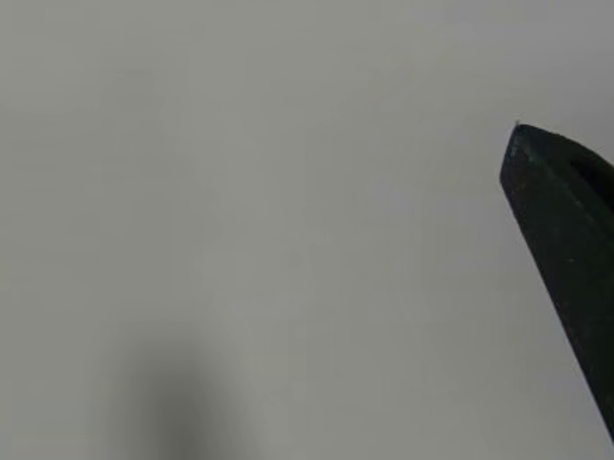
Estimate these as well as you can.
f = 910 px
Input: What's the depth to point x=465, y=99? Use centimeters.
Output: about 27.4cm
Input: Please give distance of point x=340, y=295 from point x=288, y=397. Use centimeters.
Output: about 3.1cm
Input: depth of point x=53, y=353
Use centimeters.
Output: about 19.6cm
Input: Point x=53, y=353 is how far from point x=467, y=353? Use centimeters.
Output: about 9.2cm
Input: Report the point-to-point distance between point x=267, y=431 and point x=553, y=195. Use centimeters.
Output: about 9.5cm
